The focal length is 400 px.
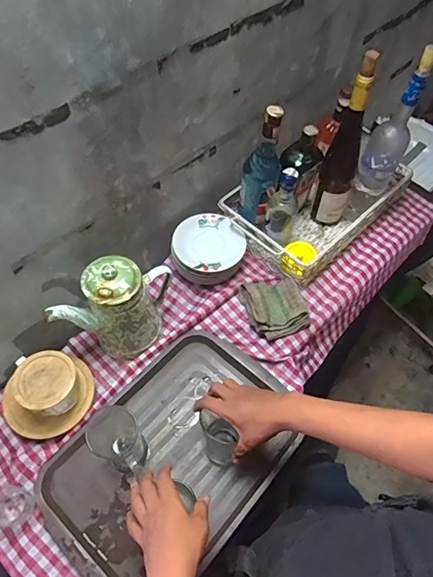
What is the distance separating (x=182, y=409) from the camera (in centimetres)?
74.6

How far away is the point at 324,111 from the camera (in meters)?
1.008

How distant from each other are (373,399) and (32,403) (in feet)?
4.209

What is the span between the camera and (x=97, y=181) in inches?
25.23

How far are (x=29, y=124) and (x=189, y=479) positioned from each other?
22.93 inches

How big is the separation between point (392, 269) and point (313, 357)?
1.033 ft

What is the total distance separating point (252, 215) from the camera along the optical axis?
870 millimetres

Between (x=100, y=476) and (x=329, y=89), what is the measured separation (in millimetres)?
974

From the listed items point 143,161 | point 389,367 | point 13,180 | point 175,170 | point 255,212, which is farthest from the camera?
point 389,367

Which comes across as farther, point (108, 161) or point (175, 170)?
point (175, 170)

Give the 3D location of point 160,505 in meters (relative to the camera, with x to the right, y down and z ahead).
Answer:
(-0.069, 0.268, 0.480)

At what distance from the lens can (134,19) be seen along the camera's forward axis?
52.4 cm

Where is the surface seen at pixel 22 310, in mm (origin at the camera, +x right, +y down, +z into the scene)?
(-335, 39, 696)

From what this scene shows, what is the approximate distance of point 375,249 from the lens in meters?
0.929

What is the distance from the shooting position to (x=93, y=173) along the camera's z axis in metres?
0.625

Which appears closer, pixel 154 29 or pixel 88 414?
pixel 154 29

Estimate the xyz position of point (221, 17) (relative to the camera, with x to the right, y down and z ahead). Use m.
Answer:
(0.008, -0.408, 0.625)

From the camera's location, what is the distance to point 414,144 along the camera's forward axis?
1393 millimetres

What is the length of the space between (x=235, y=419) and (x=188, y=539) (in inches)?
7.30

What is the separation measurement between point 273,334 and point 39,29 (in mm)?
582

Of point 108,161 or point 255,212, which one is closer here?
point 108,161

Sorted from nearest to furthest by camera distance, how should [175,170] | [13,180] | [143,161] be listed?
[13,180] < [143,161] < [175,170]

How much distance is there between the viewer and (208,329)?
2.673ft
